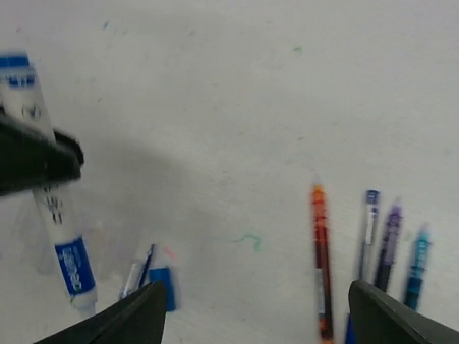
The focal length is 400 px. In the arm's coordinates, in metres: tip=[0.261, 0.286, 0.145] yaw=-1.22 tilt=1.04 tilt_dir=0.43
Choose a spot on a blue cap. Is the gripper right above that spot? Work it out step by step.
Blue cap: pixel (15, 58)
Going straight down, the gripper lands at: (286, 281)
Gap right in the picture ~ -0.089 m
Gap up in the picture ~ 0.082 m
Picture right, in the arm's axes = (cos(yaw), sin(yaw)) = (cos(-1.22), sin(-1.22)) = (0.344, -0.939)
Picture up, in the arm's axes = (-sin(yaw), cos(yaw)) = (0.939, 0.344)
Move = gap right * picture right + gap up * picture up = -0.089 * (0.344, -0.939) + 0.082 * (0.939, 0.344) = (0.046, 0.112) m
New position = tip + move = (0.261, 0.286) + (0.046, 0.112) = (0.307, 0.398) m
Distance to move = sqrt(0.046**2 + 0.112**2) = 0.121 m
Lined up (within 0.02 m)? 0.121 >= 0.02, so no
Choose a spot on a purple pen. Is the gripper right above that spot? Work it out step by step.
Purple pen: pixel (391, 233)
Going straight down, the gripper lands at: (286, 281)
Gap right in the picture ~ 0.071 m
Gap up in the picture ~ 0.031 m
Picture right, in the arm's axes = (cos(yaw), sin(yaw)) = (cos(-1.22), sin(-1.22)) = (0.344, -0.939)
Picture up, in the arm's axes = (-sin(yaw), cos(yaw)) = (0.939, 0.344)
Move = gap right * picture right + gap up * picture up = 0.071 * (0.344, -0.939) + 0.031 * (0.939, 0.344) = (0.054, -0.056) m
New position = tip + move = (0.261, 0.286) + (0.054, -0.056) = (0.315, 0.230) m
Distance to move = sqrt(0.054**2 + (-0.056)**2) = 0.078 m
Lined up (within 0.02 m)? 0.078 >= 0.02, so no
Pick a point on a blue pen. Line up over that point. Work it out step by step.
Blue pen: pixel (420, 248)
Going straight down, the gripper lands at: (286, 281)
Gap right in the picture ~ 0.089 m
Gap up in the picture ~ 0.020 m
Picture right, in the arm's axes = (cos(yaw), sin(yaw)) = (cos(-1.22), sin(-1.22)) = (0.344, -0.939)
Picture up, in the arm's axes = (-sin(yaw), cos(yaw)) = (0.939, 0.344)
Move = gap right * picture right + gap up * picture up = 0.089 * (0.344, -0.939) + 0.020 * (0.939, 0.344) = (0.049, -0.077) m
New position = tip + move = (0.261, 0.286) + (0.049, -0.077) = (0.310, 0.209) m
Distance to move = sqrt(0.049**2 + (-0.077)**2) = 0.091 m
Lined up to begin with (within 0.02 m)? 0.091 >= 0.02, so no
